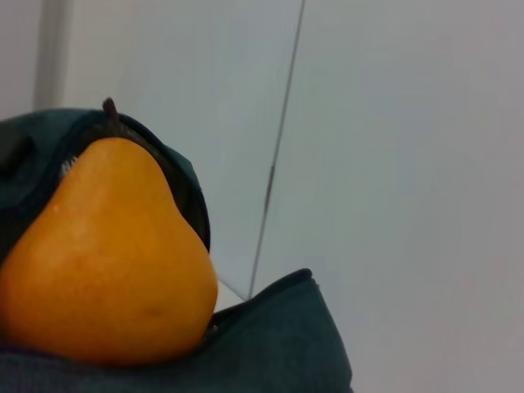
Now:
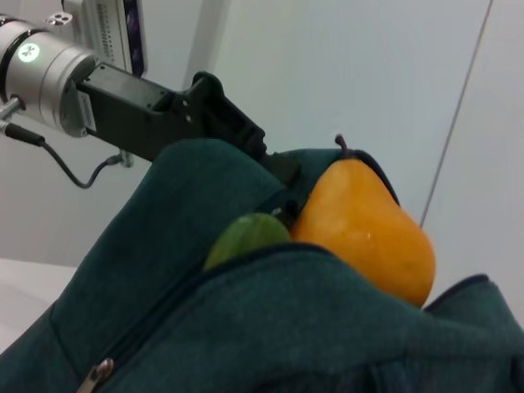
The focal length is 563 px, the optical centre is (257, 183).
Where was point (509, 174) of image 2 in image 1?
[348, 108]
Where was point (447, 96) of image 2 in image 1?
[284, 24]
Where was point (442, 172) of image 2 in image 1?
[287, 110]
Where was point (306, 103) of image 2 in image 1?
[155, 41]
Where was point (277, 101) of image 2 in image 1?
[128, 41]
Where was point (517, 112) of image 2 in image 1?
[350, 37]
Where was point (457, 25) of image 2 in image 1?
out of view
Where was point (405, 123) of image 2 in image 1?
[248, 58]
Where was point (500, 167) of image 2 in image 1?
[339, 101]
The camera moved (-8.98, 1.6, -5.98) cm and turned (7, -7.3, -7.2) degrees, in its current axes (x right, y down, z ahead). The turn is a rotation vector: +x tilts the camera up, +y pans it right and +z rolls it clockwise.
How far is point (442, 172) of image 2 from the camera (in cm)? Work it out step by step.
Same point in image 1: (287, 110)
Lens distortion: small
Without the rotation = (287, 110) rotated by (-7, 7.3, 7.2) degrees = (364, 187)
Shift in x = 364 - 442 = -78 px
Pixels from centre = 364 - 257 = 107 px
Depth = (focal length · move right - pixels from centre · move ahead) / shift = (563 · (-8.98) - 107 · (-5.98)) / (-78) = (-5055.74 - (-639.86)) / (-78) = -4415.88 / (-78) = 56.6 cm
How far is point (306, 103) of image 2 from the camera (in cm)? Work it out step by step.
Same point in image 1: (155, 41)
Lens distortion: small
Without the rotation = (155, 41) rotated by (-7, 7.3, 7.2) degrees = (243, 107)
Shift in x = 243 - 306 = -63 px
Pixels from centre = 243 - 257 = -14 px
Depth = (focal length · move right - pixels from centre · move ahead) / shift = (563 · (-8.98) - (-14) · (-5.98)) / (-63) = (-5055.74 - 83.72) / (-63) = -5139.46 / (-63) = 81.6 cm
